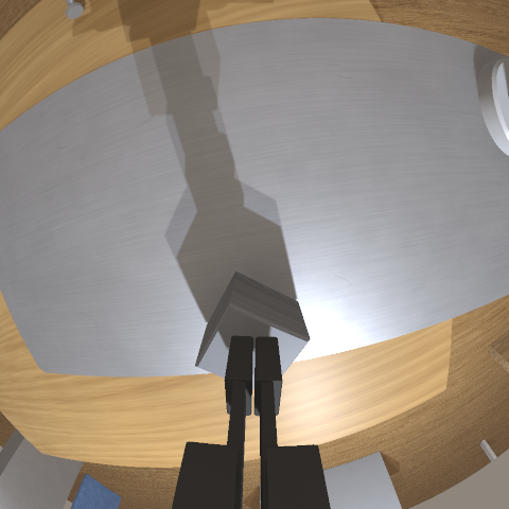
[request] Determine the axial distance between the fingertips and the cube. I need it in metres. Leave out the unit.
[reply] 0.007
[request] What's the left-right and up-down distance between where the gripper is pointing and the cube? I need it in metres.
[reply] right 0.000, then up 0.017
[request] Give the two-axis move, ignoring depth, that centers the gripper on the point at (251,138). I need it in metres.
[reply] left 0.001, then up 0.108
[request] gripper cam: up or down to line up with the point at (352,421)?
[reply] down
